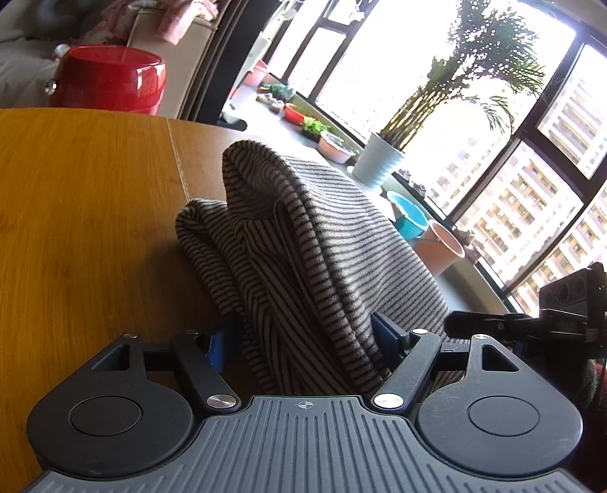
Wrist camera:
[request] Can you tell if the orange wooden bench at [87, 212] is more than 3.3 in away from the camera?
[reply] Yes
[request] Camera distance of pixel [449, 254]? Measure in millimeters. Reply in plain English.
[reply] Seen from the camera, pixel [449, 254] lies at a depth of 1489 mm.
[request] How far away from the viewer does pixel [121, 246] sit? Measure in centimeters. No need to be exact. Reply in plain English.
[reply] The estimated depth of pixel [121, 246] from the camera is 16 cm.
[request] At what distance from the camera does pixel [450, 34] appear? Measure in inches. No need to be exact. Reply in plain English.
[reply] Pixel [450, 34] is at a depth of 57 in.
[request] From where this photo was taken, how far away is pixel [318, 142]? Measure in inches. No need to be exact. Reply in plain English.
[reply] The depth of pixel [318, 142] is 97 in.
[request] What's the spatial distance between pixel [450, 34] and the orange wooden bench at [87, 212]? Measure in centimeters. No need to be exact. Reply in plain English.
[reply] Between pixel [450, 34] and the orange wooden bench at [87, 212], the distance is 242 cm.
